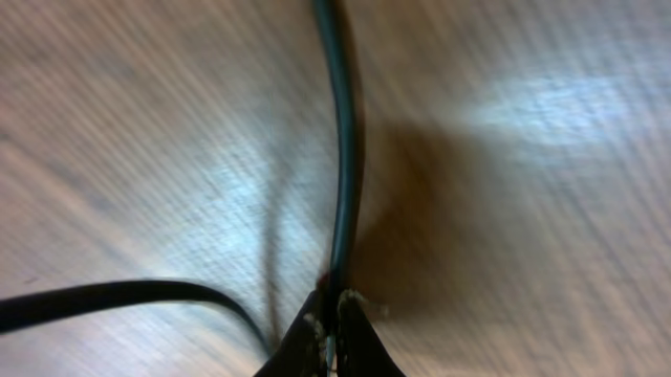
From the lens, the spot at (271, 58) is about 7.0 centimeters away.
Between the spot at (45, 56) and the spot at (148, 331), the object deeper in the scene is the spot at (148, 331).
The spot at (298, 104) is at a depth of 7.3 centimeters.
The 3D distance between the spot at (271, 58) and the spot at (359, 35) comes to 1.9 centimeters.
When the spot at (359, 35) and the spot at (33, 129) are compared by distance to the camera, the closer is the spot at (359, 35).
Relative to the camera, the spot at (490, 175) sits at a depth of 7.2 centimeters.
